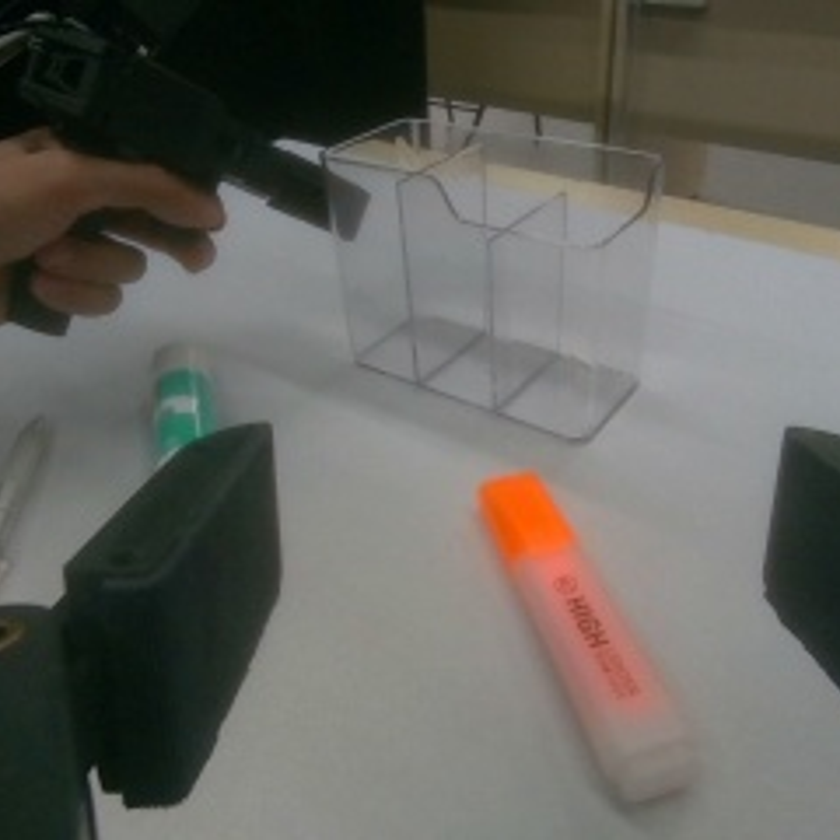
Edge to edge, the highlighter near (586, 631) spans 0.024 metres.
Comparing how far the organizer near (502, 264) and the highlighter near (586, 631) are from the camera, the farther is the organizer.
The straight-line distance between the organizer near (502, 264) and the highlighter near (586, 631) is 0.137 metres.
